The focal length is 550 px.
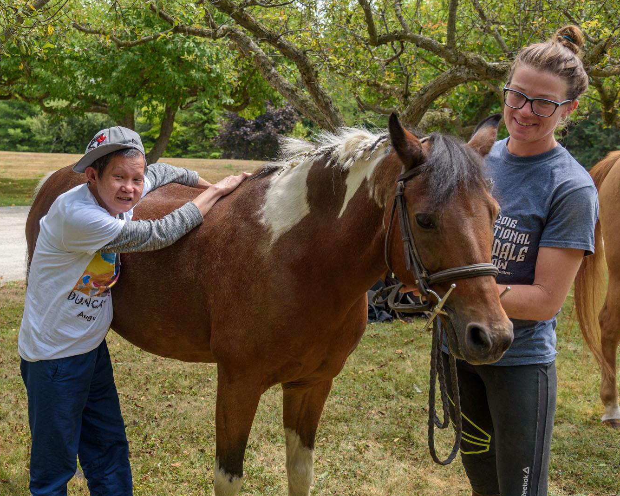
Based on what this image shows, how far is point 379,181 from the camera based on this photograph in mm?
2031

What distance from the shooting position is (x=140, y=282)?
105 inches

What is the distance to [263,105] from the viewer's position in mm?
18547

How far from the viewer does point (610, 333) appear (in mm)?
4522

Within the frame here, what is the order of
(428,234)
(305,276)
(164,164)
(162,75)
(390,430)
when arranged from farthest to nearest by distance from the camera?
(162,75), (390,430), (164,164), (305,276), (428,234)

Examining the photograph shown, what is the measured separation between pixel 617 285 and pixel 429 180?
3.39 metres

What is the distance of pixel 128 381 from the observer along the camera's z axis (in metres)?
5.14

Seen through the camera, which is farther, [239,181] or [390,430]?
[390,430]

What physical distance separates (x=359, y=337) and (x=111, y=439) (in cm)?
140

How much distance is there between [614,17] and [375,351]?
15.2 ft

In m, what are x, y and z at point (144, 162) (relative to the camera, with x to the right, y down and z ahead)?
(-0.75, -0.39, 2.48)

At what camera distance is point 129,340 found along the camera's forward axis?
2.91m

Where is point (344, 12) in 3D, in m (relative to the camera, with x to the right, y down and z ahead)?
(0.46, -3.08, 7.07)

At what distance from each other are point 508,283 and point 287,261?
0.87 metres

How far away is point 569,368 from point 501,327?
4.75 meters

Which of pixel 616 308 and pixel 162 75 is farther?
pixel 162 75

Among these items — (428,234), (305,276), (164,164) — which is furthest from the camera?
(164,164)

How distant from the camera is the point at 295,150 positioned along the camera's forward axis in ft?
8.43

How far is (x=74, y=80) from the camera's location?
650 inches

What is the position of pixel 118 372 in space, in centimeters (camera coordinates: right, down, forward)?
(-186, 121, 534)

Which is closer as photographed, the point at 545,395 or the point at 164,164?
the point at 545,395

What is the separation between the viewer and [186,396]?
4.87 m

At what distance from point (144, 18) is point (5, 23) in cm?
1118
